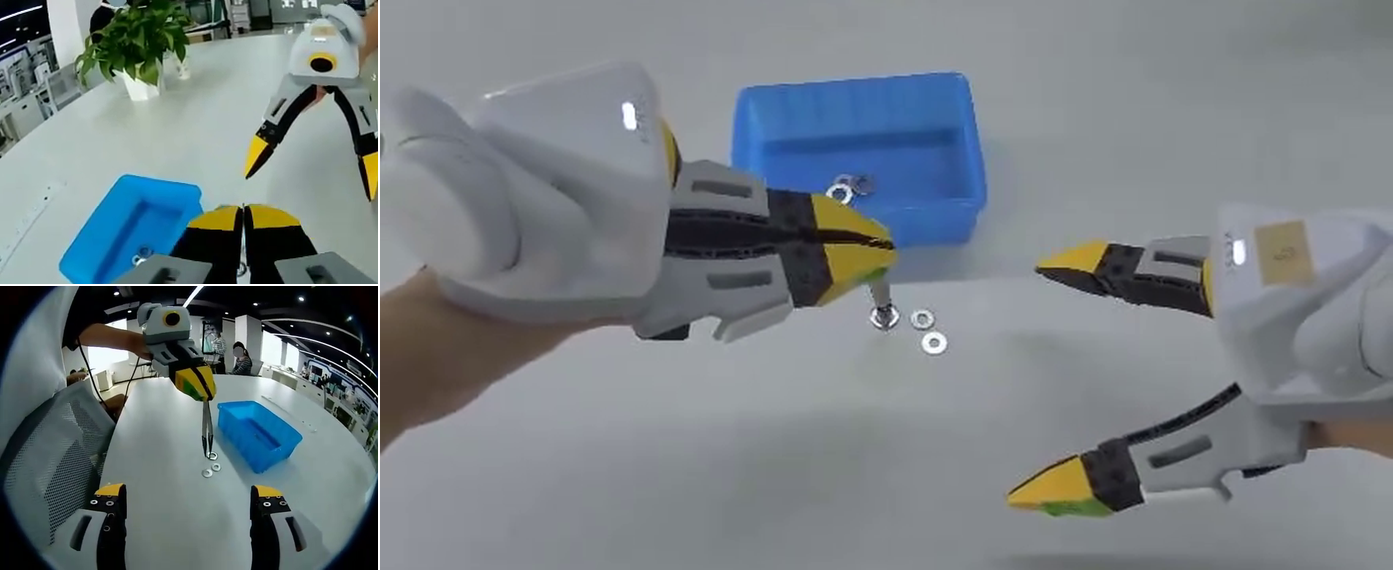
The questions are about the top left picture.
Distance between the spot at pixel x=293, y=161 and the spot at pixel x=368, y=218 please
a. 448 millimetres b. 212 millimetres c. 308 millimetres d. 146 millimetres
d
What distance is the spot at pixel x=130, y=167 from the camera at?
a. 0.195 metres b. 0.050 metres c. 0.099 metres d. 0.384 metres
d
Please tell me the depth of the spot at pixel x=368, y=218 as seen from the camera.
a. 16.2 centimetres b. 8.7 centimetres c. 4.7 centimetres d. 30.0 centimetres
a
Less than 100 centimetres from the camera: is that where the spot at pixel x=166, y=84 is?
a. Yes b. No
a
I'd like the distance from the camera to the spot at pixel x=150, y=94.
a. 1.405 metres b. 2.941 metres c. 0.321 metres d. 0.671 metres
d
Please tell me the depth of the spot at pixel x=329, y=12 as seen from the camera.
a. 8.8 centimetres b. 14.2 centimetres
b
